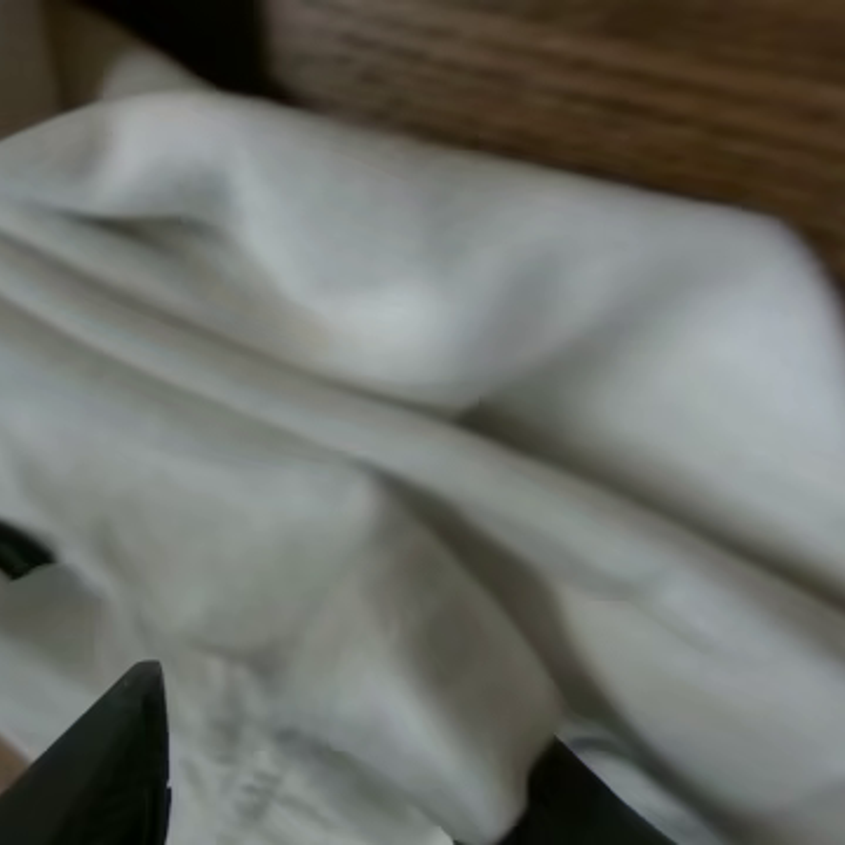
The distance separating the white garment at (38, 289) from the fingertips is 2.7in.
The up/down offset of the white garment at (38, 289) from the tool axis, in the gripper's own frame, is 1.7in up.
